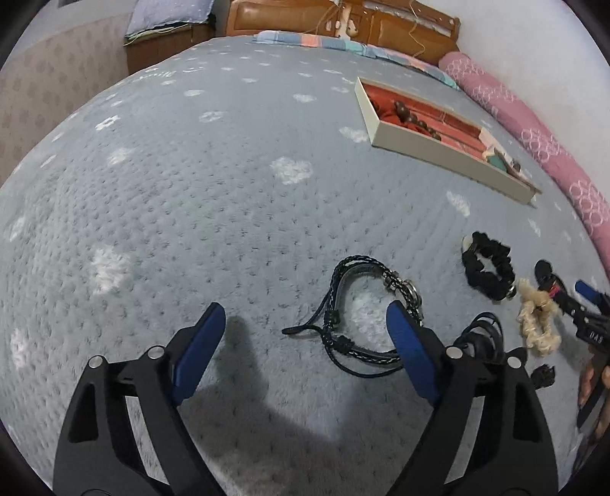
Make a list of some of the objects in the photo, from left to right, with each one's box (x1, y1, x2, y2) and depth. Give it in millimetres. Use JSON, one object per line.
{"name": "black braided bracelet", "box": [282, 255, 423, 378], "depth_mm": 152}
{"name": "shallow cardboard box", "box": [355, 77, 541, 204], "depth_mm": 246}
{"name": "black scrunchie", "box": [462, 232, 515, 301], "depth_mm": 145}

